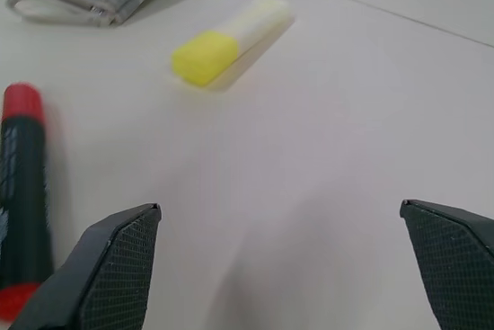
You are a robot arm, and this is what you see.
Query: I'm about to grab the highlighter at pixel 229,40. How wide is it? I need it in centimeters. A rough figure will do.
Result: about 2 cm
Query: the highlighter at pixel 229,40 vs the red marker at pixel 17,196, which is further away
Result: the highlighter
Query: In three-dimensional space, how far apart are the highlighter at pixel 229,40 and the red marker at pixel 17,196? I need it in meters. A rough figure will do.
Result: about 0.14 m
